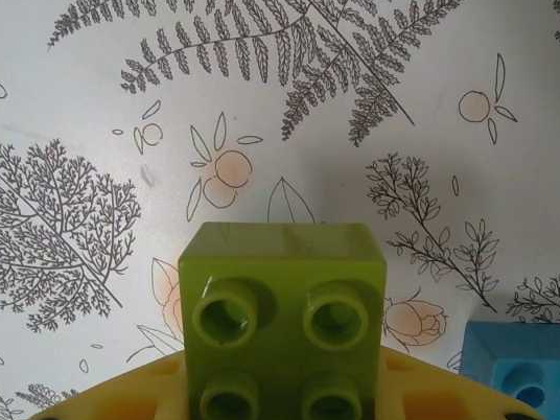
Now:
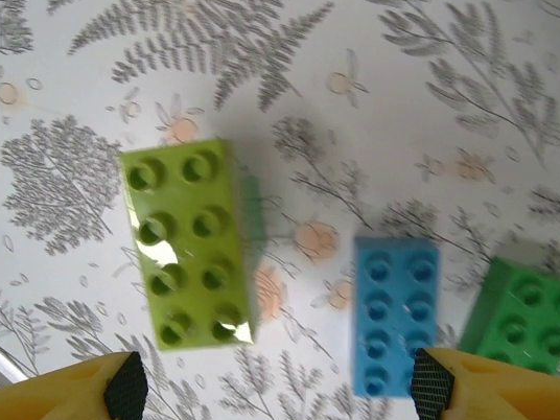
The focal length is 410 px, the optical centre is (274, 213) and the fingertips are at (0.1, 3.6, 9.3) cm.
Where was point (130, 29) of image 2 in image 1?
[147, 8]
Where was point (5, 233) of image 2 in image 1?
out of view
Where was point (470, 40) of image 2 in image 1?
out of view
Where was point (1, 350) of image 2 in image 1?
out of view
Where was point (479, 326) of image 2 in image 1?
out of view
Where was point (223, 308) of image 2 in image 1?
out of view
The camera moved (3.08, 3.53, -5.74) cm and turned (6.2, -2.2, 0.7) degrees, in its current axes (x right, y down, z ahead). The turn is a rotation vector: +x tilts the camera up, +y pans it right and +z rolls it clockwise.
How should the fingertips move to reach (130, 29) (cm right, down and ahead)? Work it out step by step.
In image 1: (147, 8)
Lens distortion: small
With the camera's turn undone = (147, 8) rotated by (-6.2, 2.2, -0.7) degrees = (167, 64)
Shift in x = 167 - 130 = 37 px
Pixels from centre = 167 - 274 = -107 px
Depth = (focal length * move right - pixels from centre * move ahead) / shift = (410 * 3.08 - (-107) * (-5.74)) / 37 = (1262.8 - 614.18) / 37 = 648.62 / 37 = 17.5 cm
Right of the camera: about -6.3 cm
Down from the camera: about -8.0 cm
Offset = (right, down, depth) - fingertips = (-6.3, -8.0, 17.5) - (0.1, 3.6, 9.3) = (-6.4, -11.6, 8.2) cm
Between the fingers? no
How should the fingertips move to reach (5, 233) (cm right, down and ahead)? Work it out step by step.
In image 1: out of view, so can't triangulate
Estimated depth: about 19.0 cm
Right of the camera: about -12.7 cm
Down from the camera: about 0.9 cm
Offset = (right, down, depth) - fingertips = (-12.7, 0.9, 19.0) - (0.1, 3.6, 9.3) = (-12.8, -2.7, 9.7) cm
Between the fingers? no
